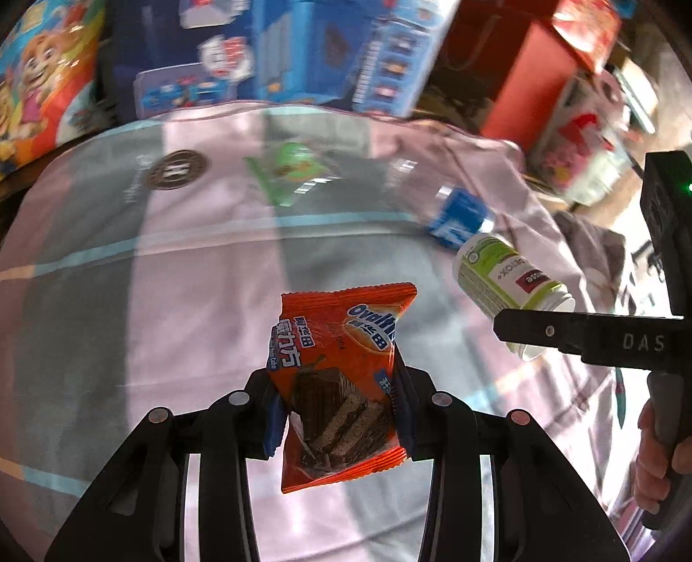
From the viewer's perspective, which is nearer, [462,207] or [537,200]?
[462,207]

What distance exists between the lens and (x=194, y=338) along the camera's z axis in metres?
0.17

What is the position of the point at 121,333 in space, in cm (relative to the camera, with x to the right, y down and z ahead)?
(-16.8, 3.9, 15.0)

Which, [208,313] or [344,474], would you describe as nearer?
[344,474]

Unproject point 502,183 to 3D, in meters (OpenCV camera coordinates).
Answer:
(0.255, -0.157, 0.368)

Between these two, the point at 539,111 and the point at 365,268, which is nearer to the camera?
the point at 365,268

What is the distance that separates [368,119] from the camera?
338 millimetres

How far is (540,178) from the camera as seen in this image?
534 millimetres

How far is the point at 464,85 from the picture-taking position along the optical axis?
0.47 meters

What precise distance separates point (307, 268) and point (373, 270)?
58mm

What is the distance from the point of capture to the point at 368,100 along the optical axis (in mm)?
317

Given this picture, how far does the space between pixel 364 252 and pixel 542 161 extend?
642mm

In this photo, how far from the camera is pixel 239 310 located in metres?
0.19

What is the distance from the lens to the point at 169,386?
0.14 metres

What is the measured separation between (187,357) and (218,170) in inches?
8.42

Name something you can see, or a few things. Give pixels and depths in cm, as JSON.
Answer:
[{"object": "bottle", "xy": [510, 286], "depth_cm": 15.0}, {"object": "round dark logo", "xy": [175, 169], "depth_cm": 25.7}, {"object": "orange Ovaltine snack wrapper", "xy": [342, 383], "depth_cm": 8.9}]

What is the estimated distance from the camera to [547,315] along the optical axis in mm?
112

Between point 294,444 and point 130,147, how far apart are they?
37.0cm
